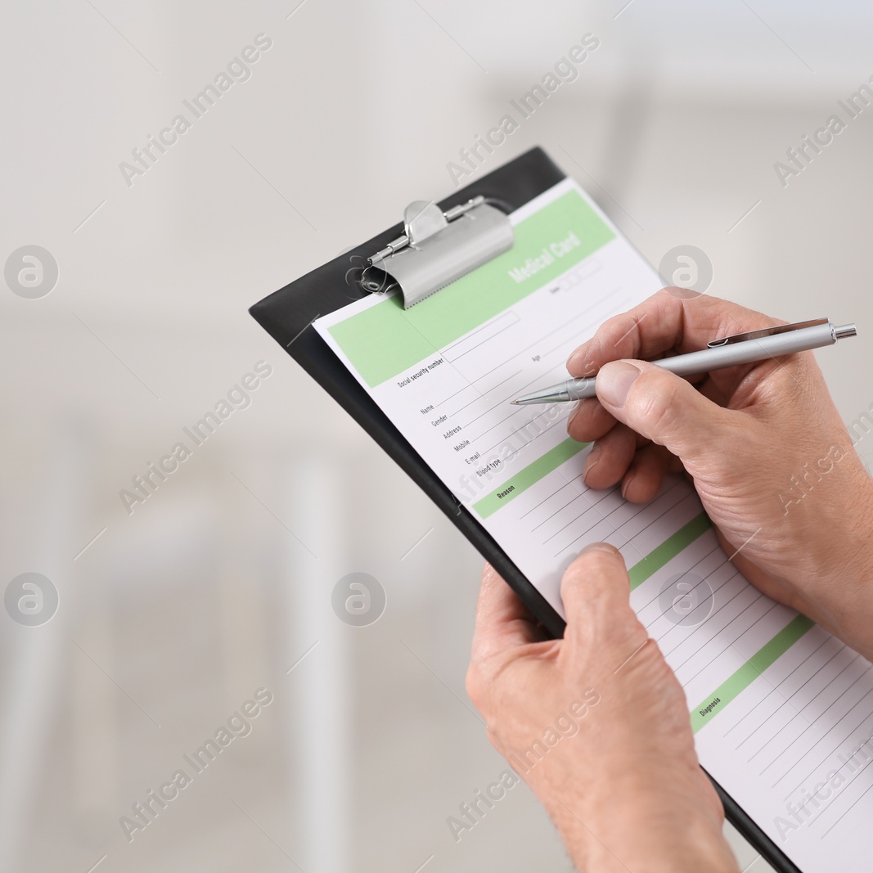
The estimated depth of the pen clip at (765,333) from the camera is 37.0 centimetres.
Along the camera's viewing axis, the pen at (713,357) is 36.4 centimetres out.
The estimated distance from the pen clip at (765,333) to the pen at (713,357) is 2.4 centimetres.
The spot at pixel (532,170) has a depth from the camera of 42.0 centimetres.
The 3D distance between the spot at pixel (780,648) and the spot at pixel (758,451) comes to 7.7 centimetres.
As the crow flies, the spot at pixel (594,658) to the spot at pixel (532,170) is 21.6 centimetres.
